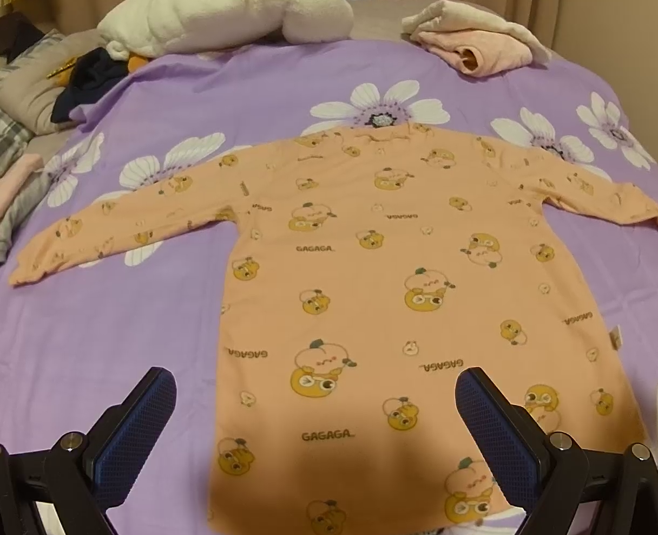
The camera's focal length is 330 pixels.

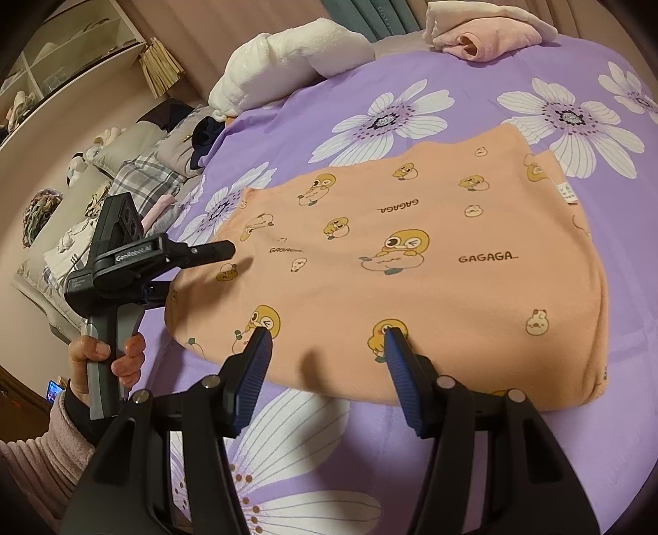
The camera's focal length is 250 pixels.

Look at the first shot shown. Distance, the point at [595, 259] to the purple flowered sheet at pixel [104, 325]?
0.536 m.
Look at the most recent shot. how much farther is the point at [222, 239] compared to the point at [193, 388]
0.240 m.
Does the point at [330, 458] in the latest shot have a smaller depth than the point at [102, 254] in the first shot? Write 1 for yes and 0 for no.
1
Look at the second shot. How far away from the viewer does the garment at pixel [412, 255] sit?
0.153 m.
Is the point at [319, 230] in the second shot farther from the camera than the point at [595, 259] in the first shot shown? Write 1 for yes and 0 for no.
0
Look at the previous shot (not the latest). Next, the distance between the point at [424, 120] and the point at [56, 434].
0.620 m.
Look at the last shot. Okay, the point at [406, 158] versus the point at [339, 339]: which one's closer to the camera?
The point at [339, 339].
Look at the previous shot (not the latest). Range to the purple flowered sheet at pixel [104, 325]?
0.270 m.
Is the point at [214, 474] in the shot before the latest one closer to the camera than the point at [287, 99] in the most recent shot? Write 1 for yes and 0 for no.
1
